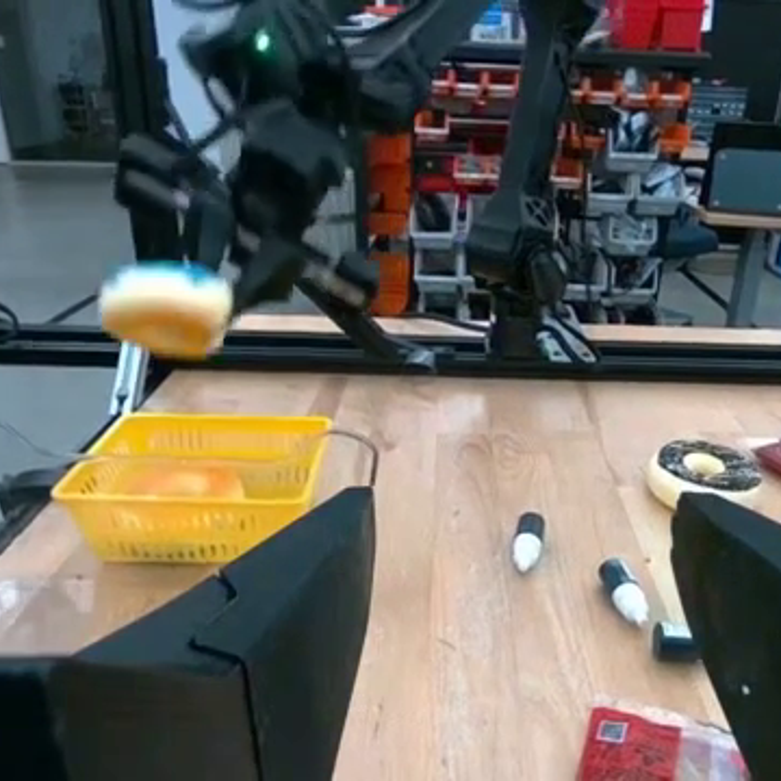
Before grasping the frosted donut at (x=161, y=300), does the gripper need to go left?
Yes
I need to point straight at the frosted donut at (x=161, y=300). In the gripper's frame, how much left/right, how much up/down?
It's 17.2 cm to the left and 3.2 cm down.
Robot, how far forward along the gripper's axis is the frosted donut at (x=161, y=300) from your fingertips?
Something like 28.2 cm.
